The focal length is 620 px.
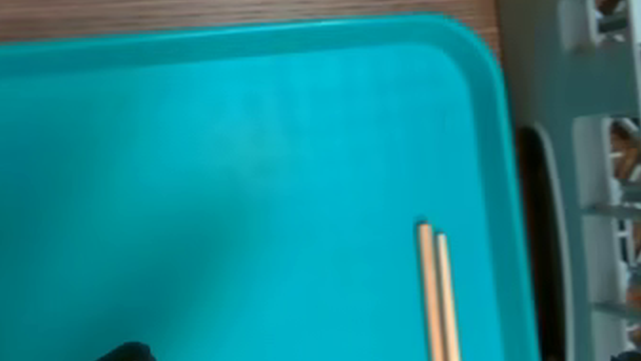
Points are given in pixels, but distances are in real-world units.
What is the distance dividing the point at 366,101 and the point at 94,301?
0.169 m

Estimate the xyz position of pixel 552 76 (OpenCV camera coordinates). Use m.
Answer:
(0.127, -0.057, 0.325)

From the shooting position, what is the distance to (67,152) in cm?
30.2

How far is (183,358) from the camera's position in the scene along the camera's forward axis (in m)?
0.317

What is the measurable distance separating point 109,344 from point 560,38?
0.900 ft

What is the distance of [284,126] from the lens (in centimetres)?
32.7

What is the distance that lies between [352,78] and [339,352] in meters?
0.148

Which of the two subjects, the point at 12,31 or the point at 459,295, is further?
the point at 459,295

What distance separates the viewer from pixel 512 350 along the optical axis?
361 mm

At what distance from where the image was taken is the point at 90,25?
1.000 feet

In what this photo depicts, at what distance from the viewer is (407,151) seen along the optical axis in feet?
1.132

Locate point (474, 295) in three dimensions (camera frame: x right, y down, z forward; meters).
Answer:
(0.091, 0.067, 0.358)

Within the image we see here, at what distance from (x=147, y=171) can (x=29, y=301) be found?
0.078 m

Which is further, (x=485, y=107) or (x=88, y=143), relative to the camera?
(x=485, y=107)

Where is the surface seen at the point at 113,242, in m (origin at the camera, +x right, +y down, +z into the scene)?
(-0.098, 0.029, 0.308)

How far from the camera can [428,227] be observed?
34.5 cm

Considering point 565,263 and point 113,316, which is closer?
point 113,316

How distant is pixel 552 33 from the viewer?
1.048 ft

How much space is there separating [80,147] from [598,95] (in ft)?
0.828

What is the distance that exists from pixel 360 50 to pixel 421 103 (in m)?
0.046

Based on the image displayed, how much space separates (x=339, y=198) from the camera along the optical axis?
0.336m
